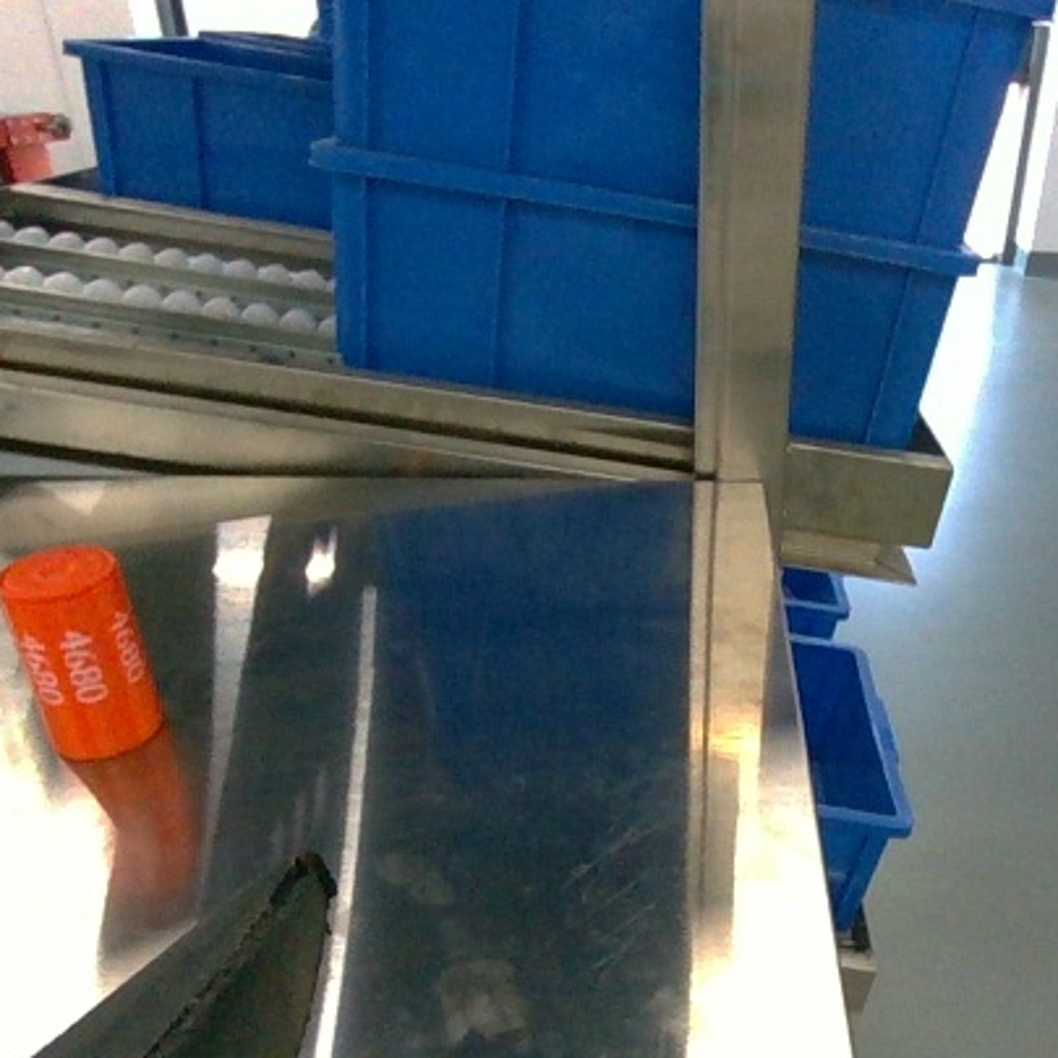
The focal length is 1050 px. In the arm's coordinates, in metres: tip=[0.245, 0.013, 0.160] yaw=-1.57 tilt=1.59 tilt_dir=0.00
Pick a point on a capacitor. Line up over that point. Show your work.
Capacitor: pixel (77, 651)
Where the gripper would land: below the image
Gap right in the image ≈ -0.249 m
Gap up in the image ≈ 0.295 m
Image right, in the arm's axes = (cos(yaw), sin(yaw)) = (cos(-1.57), sin(-1.57)) = (0.001, -1.000)
Image up, in the arm's axes = (-sin(yaw), cos(yaw)) = (1.000, 0.001)
Move = gap right × image right + gap up × image up = -0.249 × (0.001, -1.000) + 0.295 × (1.000, 0.001) = (0.295, 0.249) m
New position = tip + move = (0.245, 0.013) + (0.295, 0.249) = (0.540, 0.262) m
Length of the move = √(0.295² + 0.249²) = 0.386 m
Lined up before the move (within 0.02 m)? 0.386 ≥ 0.02, so no
